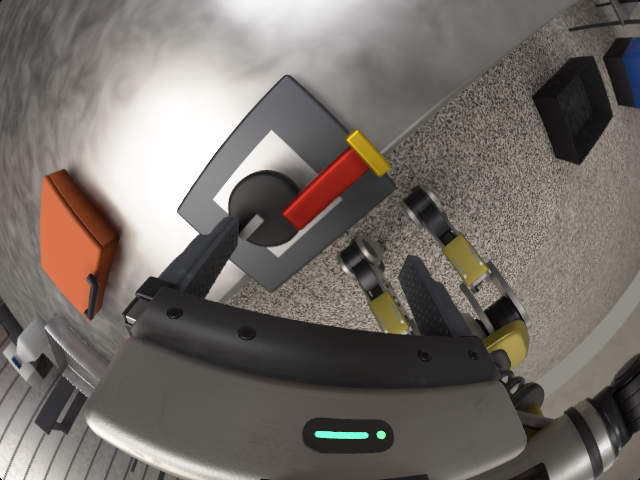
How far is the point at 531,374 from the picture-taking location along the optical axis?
1992 mm

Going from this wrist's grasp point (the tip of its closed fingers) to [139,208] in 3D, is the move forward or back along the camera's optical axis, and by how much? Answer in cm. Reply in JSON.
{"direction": "forward", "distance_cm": 4.7}

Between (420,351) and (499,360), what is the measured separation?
507 mm

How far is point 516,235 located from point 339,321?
1.235 metres

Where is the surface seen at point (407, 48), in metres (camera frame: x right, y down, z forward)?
(0.067, -0.148, 0.135)

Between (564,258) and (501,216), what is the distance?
95.8 centimetres

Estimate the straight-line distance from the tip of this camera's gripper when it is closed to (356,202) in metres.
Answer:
0.051

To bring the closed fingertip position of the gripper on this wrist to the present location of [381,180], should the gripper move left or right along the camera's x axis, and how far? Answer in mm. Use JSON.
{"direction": "right", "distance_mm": 44}

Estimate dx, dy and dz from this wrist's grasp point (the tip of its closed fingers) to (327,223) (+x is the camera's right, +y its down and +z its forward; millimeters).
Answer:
(4, -19, 35)

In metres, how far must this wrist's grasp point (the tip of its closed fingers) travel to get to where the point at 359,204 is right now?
0.052

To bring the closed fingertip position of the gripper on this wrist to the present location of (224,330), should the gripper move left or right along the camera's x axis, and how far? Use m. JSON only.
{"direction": "left", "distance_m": 0.026}

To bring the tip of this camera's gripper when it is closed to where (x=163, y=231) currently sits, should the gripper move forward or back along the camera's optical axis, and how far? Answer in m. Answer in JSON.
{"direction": "forward", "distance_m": 0.058}

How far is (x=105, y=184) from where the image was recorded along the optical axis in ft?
0.612

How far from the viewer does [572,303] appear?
1.415 m

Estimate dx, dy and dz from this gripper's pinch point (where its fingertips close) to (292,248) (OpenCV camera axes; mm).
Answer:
(-25, 1, 46)

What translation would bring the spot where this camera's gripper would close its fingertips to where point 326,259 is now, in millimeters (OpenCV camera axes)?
(31, 93, 1065)

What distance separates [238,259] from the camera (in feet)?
0.673

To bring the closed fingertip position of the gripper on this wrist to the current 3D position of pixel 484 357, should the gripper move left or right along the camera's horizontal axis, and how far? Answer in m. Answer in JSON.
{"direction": "right", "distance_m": 0.053}

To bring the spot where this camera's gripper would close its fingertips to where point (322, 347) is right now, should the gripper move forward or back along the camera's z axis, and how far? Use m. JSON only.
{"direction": "back", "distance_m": 0.095}

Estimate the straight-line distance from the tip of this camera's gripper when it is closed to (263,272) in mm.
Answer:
82
